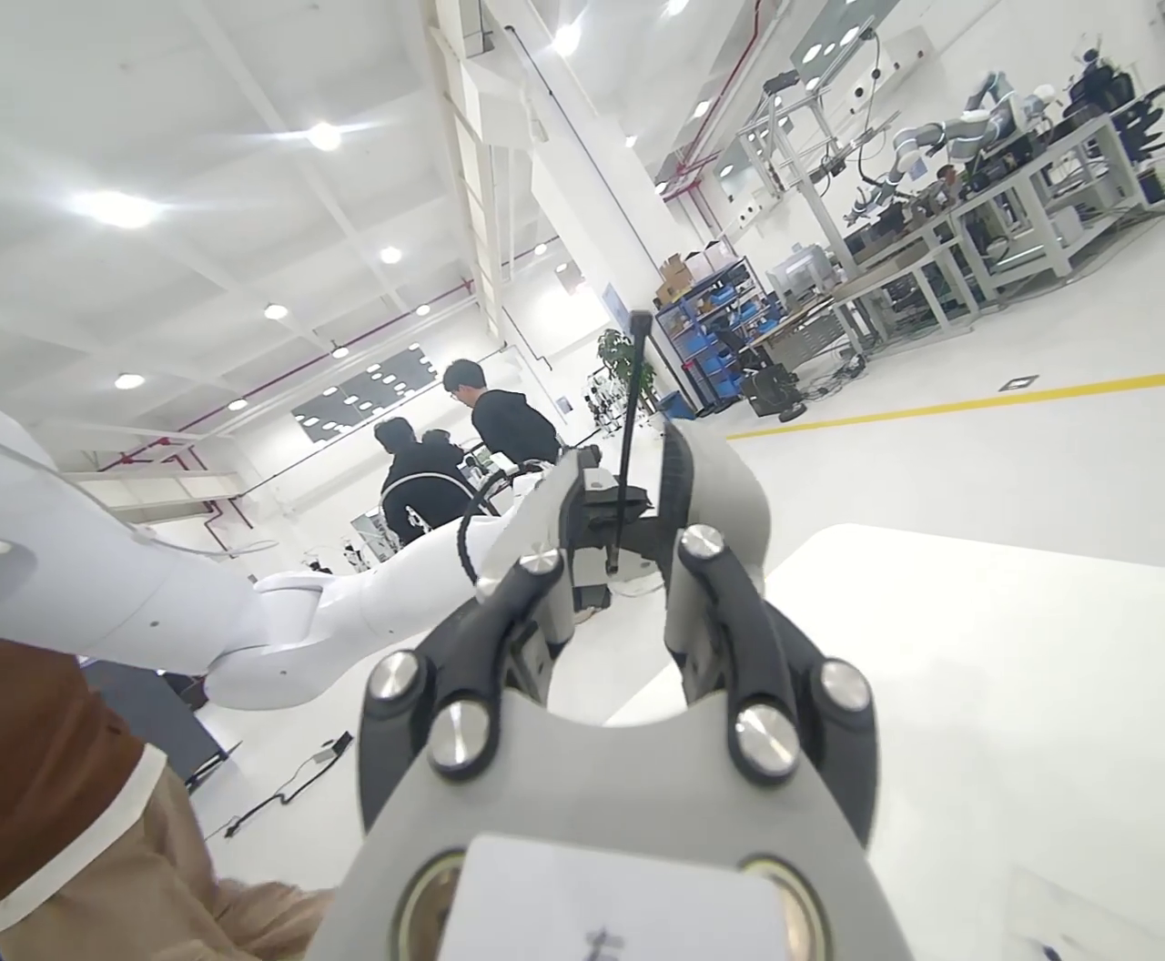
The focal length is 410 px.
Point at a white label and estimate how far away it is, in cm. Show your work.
Pixel: (528, 899)
Endpoints: (455, 897), (779, 897)
Size in the image = 779 - 455 = 324 px
True size ≈ 3.7 cm
Depth = focal length × true size / size in the image = 410 × 3.7 / 324 = 4.7 cm
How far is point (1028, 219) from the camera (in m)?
2.75
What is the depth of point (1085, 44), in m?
3.78
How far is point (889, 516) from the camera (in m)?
1.70
